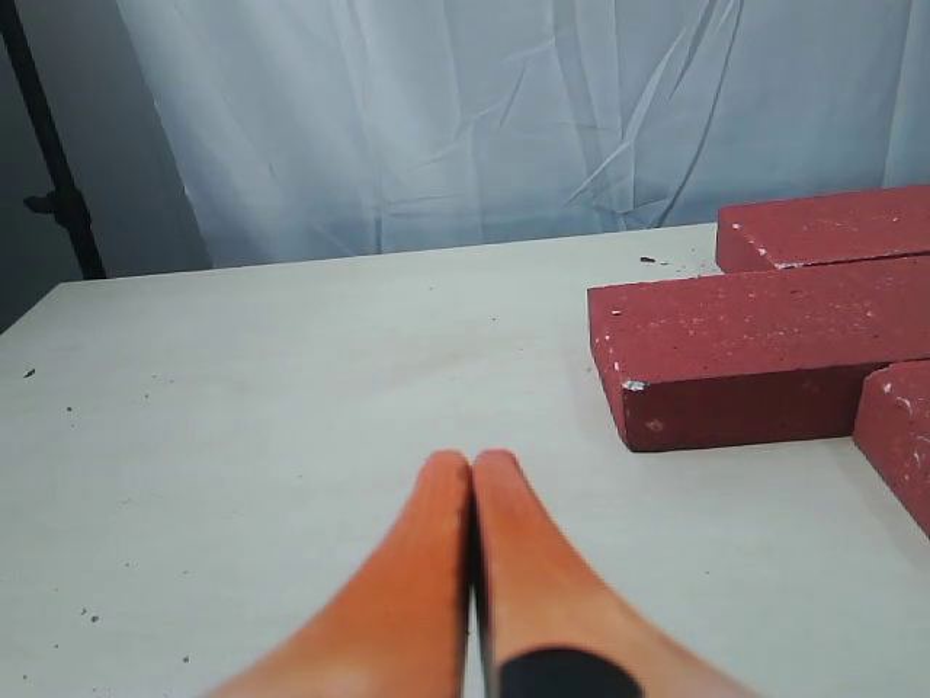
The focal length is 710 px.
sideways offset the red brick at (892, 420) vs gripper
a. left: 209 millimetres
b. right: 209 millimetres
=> b. right: 209 millimetres
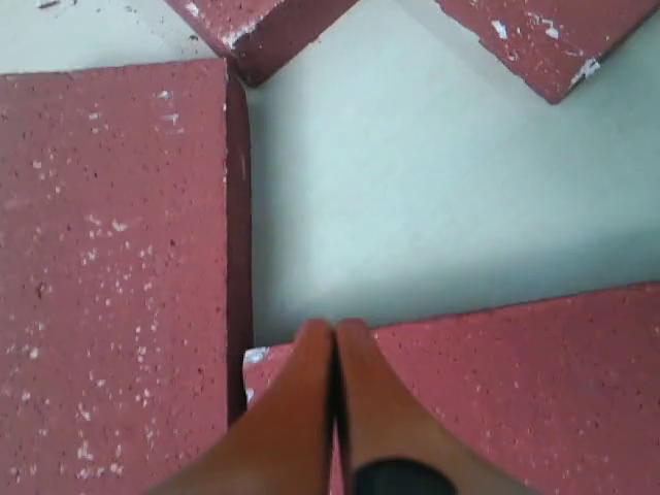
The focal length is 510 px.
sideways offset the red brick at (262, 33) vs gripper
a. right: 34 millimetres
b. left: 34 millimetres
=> b. left: 34 millimetres
